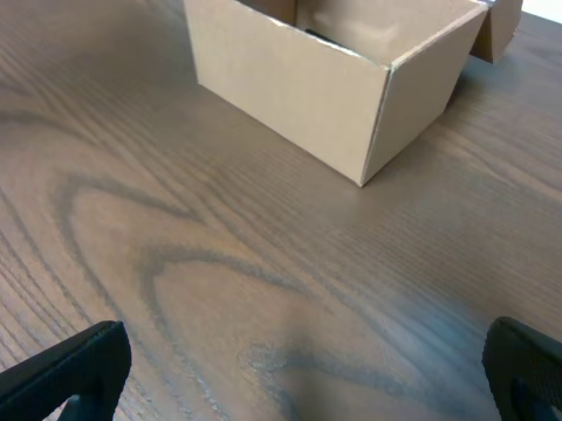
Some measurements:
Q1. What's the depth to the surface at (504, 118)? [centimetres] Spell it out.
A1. thirty-five centimetres

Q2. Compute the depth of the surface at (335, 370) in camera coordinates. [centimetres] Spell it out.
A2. twenty centimetres

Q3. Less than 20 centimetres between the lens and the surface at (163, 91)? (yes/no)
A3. no

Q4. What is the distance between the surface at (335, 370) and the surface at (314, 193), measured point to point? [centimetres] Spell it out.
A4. thirteen centimetres

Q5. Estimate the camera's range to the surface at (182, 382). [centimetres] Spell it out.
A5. twenty centimetres

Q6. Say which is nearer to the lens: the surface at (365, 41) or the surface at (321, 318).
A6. the surface at (321, 318)

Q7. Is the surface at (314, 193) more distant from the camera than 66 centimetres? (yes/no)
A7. no

